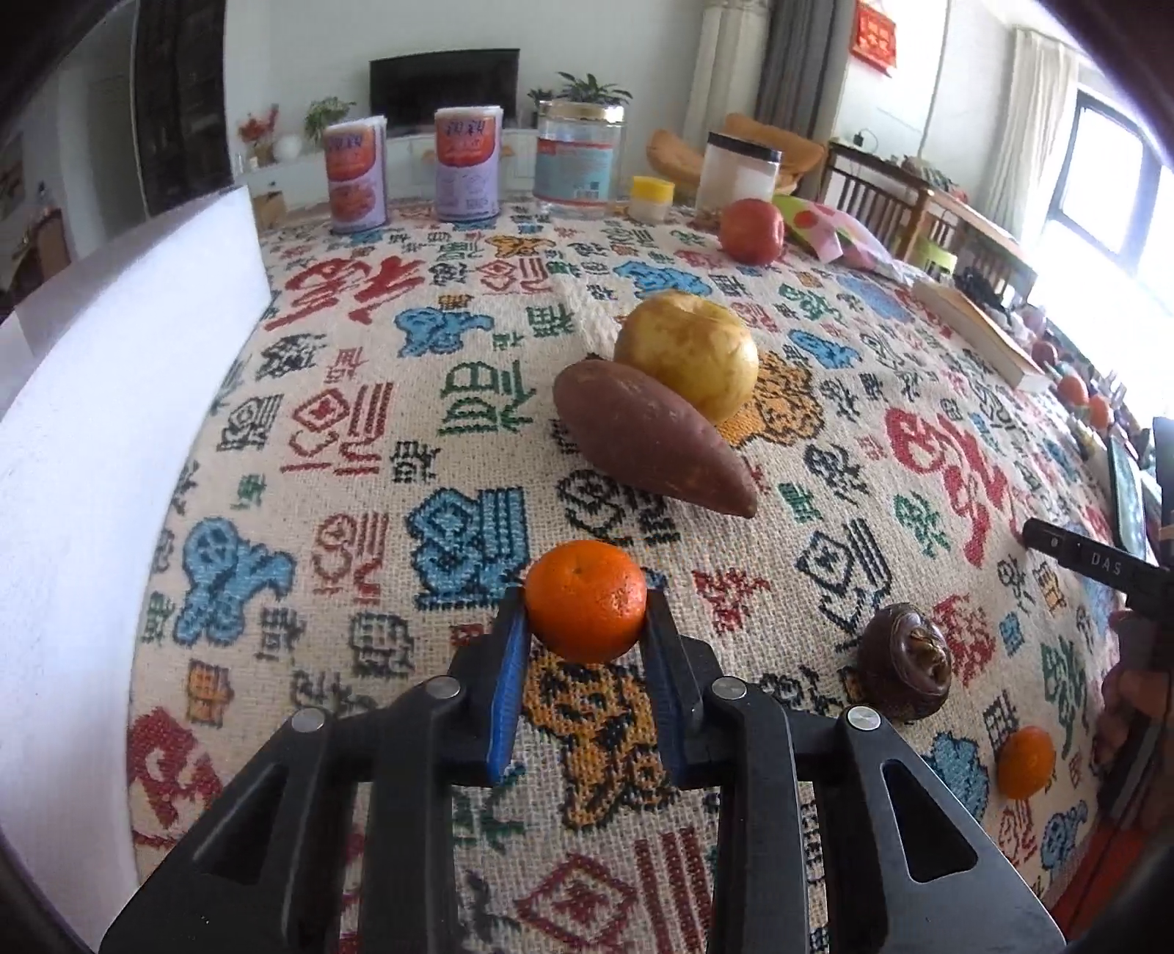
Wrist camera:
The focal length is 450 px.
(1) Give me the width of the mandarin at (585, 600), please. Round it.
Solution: Approx. 0.03 m.
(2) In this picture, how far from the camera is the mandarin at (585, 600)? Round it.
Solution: Approx. 0.10 m.
